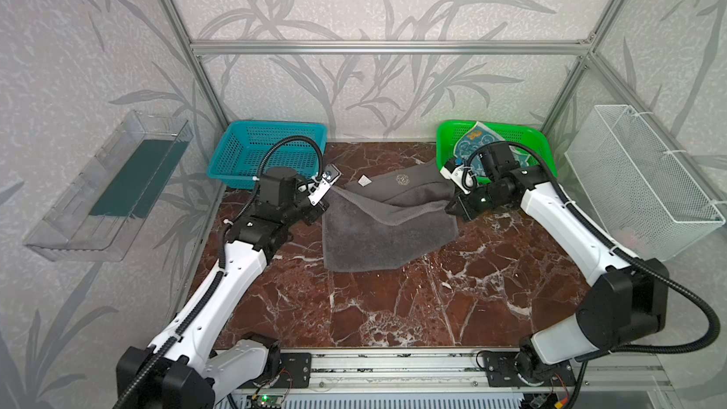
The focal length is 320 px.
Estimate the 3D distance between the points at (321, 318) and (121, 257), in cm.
46.6
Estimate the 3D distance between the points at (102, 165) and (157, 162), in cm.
11.3
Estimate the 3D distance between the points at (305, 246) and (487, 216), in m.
0.58
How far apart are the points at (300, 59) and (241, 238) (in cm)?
67.2
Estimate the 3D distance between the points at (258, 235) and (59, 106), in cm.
44.6
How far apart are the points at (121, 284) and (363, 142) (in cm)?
81.8
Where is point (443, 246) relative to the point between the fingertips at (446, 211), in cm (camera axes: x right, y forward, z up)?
1.8, 11.7, -12.0
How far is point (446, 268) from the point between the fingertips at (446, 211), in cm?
19.6
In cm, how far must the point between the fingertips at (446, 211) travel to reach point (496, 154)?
22.5
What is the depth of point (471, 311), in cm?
84.5
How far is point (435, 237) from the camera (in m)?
0.94
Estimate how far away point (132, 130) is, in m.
0.76
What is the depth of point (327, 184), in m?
0.67
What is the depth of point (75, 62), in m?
0.62
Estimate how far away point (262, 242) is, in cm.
52.6
